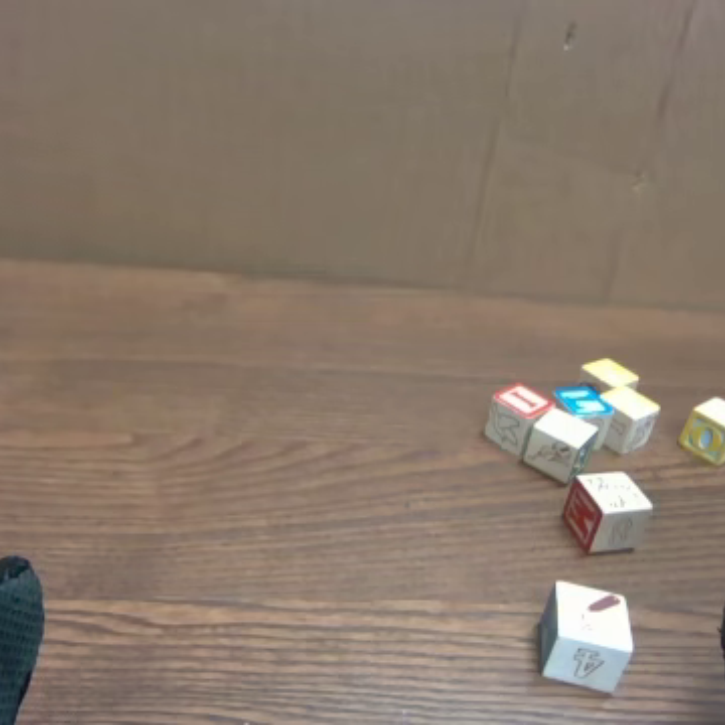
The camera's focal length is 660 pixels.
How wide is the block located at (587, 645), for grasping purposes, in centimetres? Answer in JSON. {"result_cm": 3.7}
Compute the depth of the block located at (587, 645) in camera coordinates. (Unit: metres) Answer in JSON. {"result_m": 0.263}
